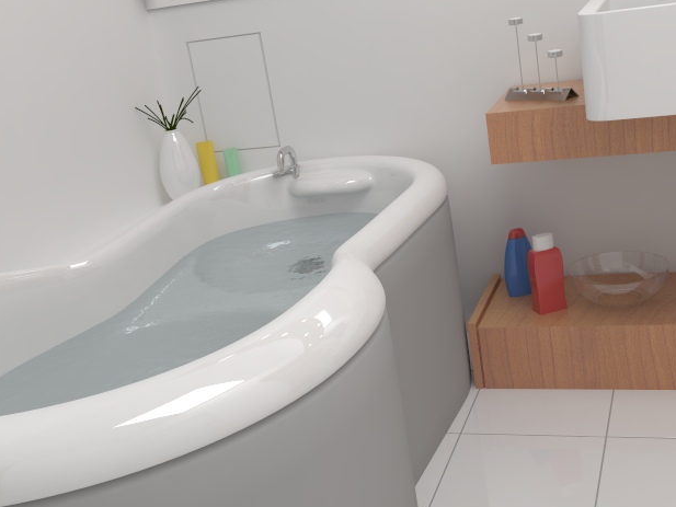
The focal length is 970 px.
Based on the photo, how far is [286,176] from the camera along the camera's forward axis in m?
2.72

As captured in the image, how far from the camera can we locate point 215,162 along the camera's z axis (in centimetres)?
290

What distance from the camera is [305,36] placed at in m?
2.71

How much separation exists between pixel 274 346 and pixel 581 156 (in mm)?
1187

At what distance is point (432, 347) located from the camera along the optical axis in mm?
2215

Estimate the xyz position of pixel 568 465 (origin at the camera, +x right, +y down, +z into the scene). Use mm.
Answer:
(492, 454, 2083)

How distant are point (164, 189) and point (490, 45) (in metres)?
1.04

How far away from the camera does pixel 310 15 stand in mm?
2683

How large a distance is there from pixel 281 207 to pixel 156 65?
23.3 inches

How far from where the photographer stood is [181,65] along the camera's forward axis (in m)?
2.86

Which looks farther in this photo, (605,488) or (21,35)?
(21,35)

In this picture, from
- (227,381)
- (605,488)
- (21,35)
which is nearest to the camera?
(227,381)

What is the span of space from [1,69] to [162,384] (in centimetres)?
132

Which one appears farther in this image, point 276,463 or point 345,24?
point 345,24

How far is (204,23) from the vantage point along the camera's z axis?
2794 millimetres

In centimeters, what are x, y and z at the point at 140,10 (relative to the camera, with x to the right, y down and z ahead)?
(-57, -70, 280)

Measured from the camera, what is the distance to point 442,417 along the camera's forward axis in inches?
89.4

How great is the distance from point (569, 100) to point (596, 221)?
0.48m

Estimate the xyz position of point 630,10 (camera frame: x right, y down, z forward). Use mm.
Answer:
(574, -478, 1893)

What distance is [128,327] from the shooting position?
206 cm

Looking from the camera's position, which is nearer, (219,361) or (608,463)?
(219,361)

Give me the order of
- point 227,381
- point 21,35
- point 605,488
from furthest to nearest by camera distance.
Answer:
1. point 21,35
2. point 605,488
3. point 227,381

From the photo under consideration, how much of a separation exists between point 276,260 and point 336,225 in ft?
0.94
